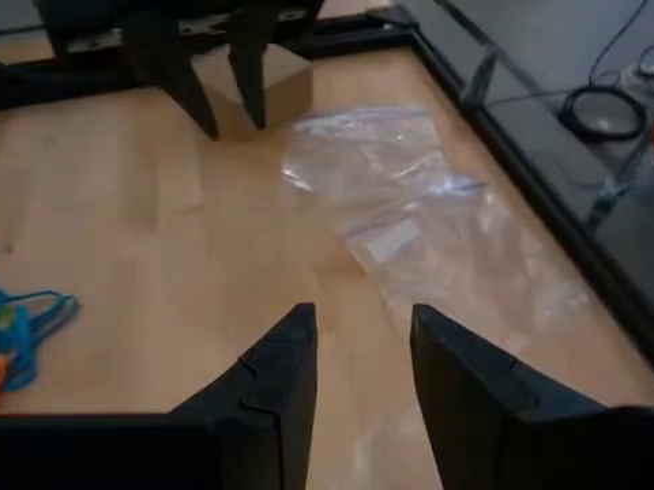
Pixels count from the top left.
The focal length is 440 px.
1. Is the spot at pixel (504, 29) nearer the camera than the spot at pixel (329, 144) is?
nope
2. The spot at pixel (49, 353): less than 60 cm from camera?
yep
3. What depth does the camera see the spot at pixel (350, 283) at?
From the lens, the spot at pixel (350, 283) is about 36.2 cm away.
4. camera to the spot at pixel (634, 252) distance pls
Along the camera's viewing axis, the spot at pixel (634, 252) is 36.6 cm out.
